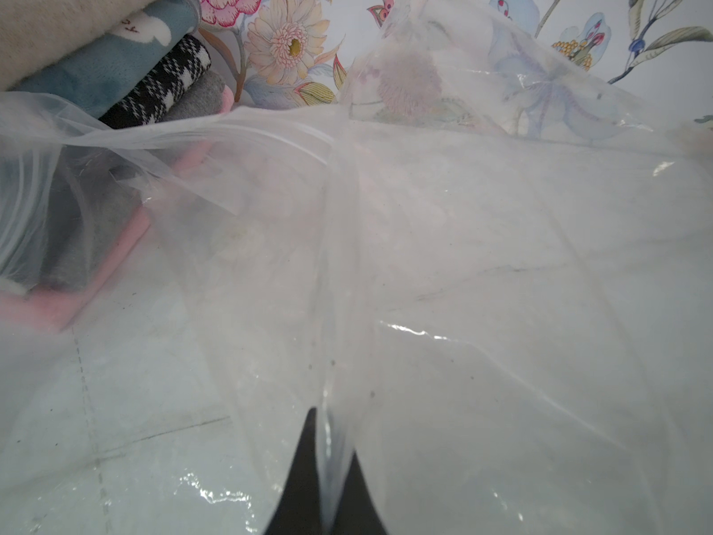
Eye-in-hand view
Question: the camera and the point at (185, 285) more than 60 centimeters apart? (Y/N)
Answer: N

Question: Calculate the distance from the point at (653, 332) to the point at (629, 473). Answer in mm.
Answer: 105 millimeters

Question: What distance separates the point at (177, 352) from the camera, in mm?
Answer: 212 millimeters

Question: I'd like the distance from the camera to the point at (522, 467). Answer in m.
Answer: 0.190 meters

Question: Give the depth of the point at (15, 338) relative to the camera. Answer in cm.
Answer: 20.9 centimeters

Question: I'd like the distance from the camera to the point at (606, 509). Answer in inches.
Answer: 7.2 inches

